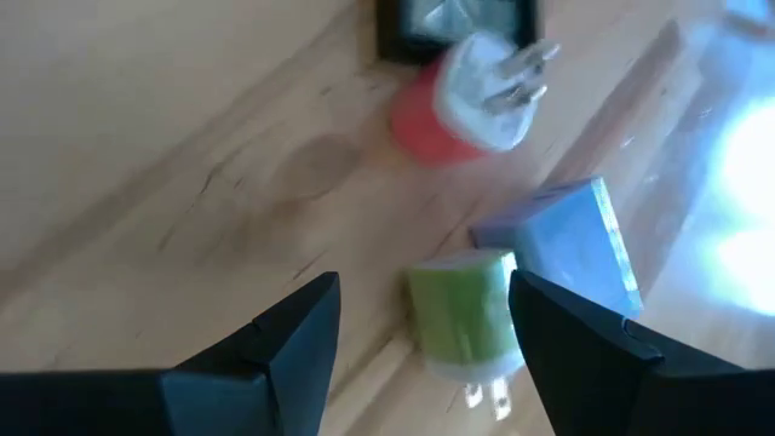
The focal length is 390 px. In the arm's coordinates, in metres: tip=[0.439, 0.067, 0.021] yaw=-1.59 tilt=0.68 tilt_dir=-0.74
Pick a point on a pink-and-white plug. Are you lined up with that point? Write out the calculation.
Pink-and-white plug: at (466, 98)
Where the gripper would land if lowered vertically: (422, 284)
Gap right in the picture: about 0.004 m
Gap up in the picture: about 0.051 m
Picture right, in the arm's axes = (cos(yaw), sin(yaw)) = (cos(-1.59), sin(-1.59)) = (-0.019, -1.000)
Picture up, in the arm's axes = (-sin(yaw), cos(yaw)) = (1.000, -0.019)
Move = gap right * picture right + gap up * picture up = 0.004 * (-0.019, -1.000) + 0.051 * (1.000, -0.019) = (0.051, -0.005) m
Target = tip + move = (0.439, 0.067) + (0.051, -0.005) = (0.490, 0.062) m
Distance to move = sqrt(0.051^2 + (-0.005)^2) = 0.051 m
Lined up (within 0.02 m)? 0.051 >= 0.02, so no
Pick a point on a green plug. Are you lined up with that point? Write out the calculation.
Green plug: at (466, 316)
Where the gripper would land if lowered vertically: (422, 284)
Gap right in the picture: about 0.011 m
Gap up in the picture: about -0.009 m
Picture right, in the arm's axes = (cos(yaw), sin(yaw)) = (cos(-1.59), sin(-1.59)) = (-0.019, -1.000)
Picture up, in the arm's axes = (-sin(yaw), cos(yaw)) = (1.000, -0.019)
Move = gap right * picture right + gap up * picture up = 0.011 * (-0.019, -1.000) + (-0.009) * (1.000, -0.019) = (-0.009, -0.011) m
Target = tip + move = (0.439, 0.067) + (-0.009, -0.011) = (0.430, 0.056) m
Distance to move = sqrt((-0.009)^2 + (-0.011)^2) = 0.014 m
Lined up (within 0.02 m)? 0.014 < 0.02, so yes
